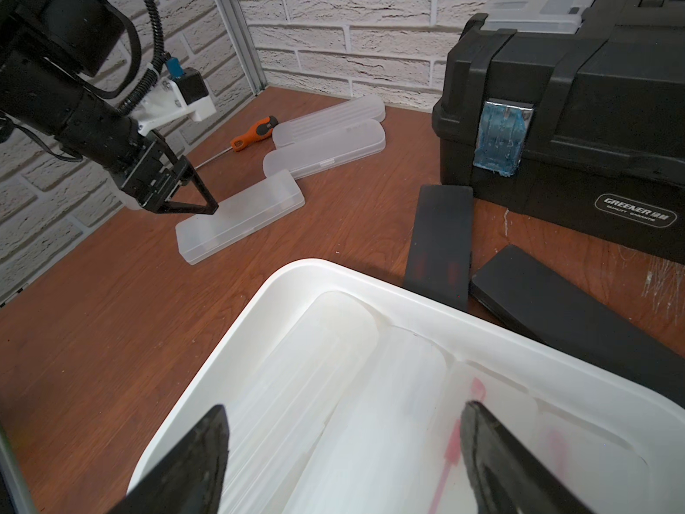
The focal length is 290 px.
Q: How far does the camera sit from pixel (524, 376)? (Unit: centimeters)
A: 23.6
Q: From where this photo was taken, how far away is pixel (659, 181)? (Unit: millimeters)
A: 235
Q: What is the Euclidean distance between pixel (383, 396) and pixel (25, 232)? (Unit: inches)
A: 27.2
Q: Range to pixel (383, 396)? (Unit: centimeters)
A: 26.4
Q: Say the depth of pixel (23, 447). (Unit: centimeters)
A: 34.3
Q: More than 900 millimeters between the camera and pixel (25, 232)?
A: no
